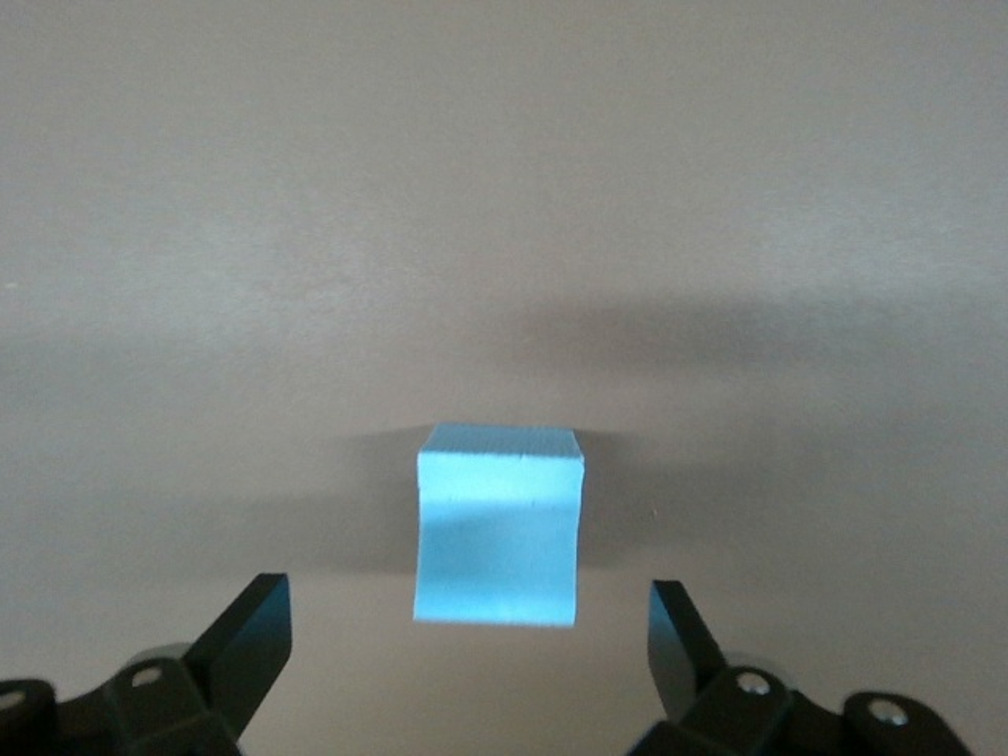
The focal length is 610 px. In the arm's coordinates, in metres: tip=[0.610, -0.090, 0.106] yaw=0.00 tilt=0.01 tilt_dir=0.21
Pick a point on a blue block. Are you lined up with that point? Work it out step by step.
Blue block: pixel (498, 487)
Where the gripper would land: (477, 554)
Offset right in the picture ≈ 0.008 m
Offset up in the picture ≈ 0.023 m
Picture right, in the arm's axes = (cos(yaw), sin(yaw)) = (cos(0.00), sin(0.00)) = (1.000, 0.000)
Picture up, in the arm's axes = (-sin(yaw), cos(yaw)) = (0.000, 1.000)
Move = offset right · picture right + offset up · picture up = 0.008 · (1.000, 0.000) + 0.023 · (0.000, 1.000) = (0.008, 0.023) m
Target = tip + move = (0.610, -0.090) + (0.008, 0.023) = (0.618, -0.067) m
Distance to move = √(0.008² + 0.023²) = 0.024 m
Lined up (within 0.02 m)? 0.024 ≥ 0.02, so no
